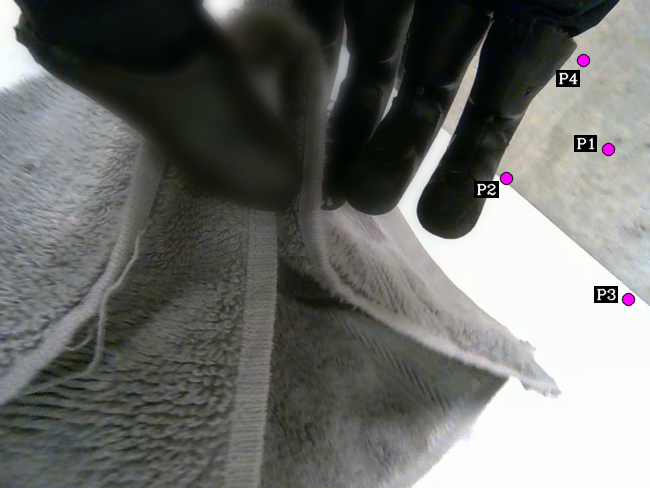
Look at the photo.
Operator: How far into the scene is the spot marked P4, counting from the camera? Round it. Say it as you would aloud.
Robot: Sixty-three centimetres
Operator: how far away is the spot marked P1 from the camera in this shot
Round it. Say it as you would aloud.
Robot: Sixty-one centimetres
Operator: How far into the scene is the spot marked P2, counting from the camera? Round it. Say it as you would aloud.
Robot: Seventy-three centimetres
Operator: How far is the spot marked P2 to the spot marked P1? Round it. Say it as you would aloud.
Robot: Sixteen centimetres
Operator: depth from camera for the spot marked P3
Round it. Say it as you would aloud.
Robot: Fifty-seven centimetres
